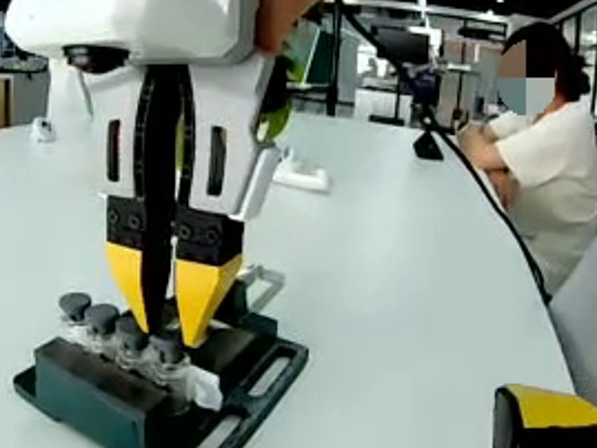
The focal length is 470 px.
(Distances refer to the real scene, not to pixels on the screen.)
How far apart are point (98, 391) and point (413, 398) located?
0.658 ft

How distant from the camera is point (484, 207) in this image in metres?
0.802

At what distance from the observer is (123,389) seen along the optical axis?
0.663 feet

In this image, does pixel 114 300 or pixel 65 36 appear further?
pixel 114 300

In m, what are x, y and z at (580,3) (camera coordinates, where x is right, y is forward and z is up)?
(3.388, 4.258, 2.409)

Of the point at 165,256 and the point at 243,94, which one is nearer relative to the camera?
the point at 243,94

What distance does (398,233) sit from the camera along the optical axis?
2.011ft

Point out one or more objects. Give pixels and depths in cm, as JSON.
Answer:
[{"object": "vise", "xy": [165, 406], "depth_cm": 20.3}]

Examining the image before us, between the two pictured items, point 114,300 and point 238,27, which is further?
point 114,300

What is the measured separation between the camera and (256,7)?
0.157m

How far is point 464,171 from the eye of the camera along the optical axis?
112.2cm

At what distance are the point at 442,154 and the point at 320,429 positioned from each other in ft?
3.497

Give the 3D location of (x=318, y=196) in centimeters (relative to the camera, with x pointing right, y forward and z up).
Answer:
(3.2, 74.6, 4.4)

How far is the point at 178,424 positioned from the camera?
0.214m

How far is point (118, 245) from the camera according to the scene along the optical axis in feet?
0.657

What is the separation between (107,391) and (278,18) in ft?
0.600

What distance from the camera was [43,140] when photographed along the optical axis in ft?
3.039

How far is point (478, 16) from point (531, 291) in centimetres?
599.7
